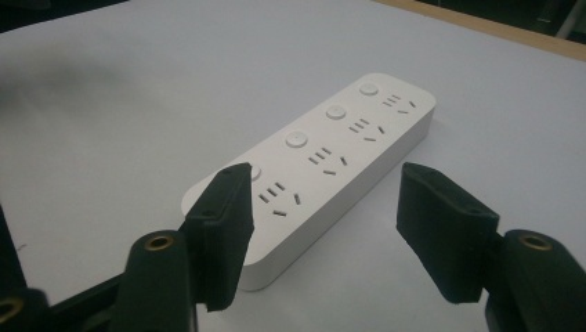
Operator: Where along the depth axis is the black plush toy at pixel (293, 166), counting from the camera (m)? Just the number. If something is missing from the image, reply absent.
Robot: absent
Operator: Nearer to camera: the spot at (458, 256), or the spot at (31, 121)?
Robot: spot at (458, 256)
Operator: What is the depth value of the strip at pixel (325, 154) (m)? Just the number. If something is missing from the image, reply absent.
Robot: 0.195
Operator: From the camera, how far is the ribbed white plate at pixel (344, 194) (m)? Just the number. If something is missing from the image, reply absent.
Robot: absent
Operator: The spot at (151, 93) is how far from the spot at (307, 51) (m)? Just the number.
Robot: 0.179
